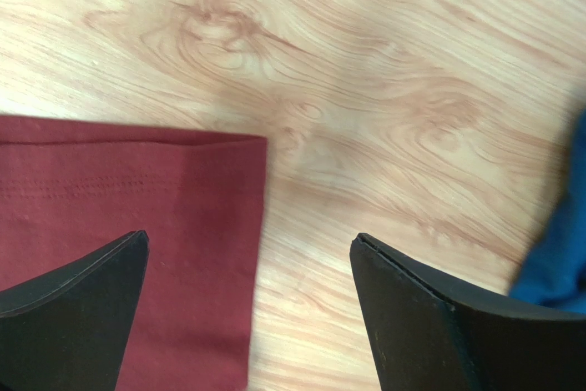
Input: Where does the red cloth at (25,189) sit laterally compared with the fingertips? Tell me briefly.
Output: My estimate is 4.2 in to the left.
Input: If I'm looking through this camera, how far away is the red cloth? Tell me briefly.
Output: Approximately 6.7 in.
